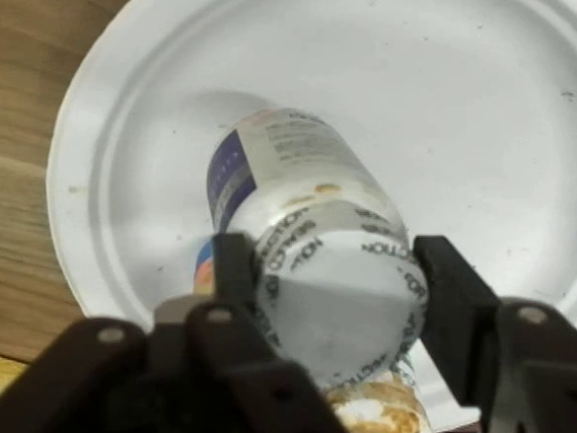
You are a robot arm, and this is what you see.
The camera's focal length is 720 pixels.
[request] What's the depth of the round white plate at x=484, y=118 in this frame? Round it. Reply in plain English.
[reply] About 26 centimeters.
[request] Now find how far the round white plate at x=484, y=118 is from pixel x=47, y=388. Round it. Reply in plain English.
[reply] Looks like 20 centimeters.
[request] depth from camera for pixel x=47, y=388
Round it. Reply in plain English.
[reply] It's roughly 10 centimeters from the lens.
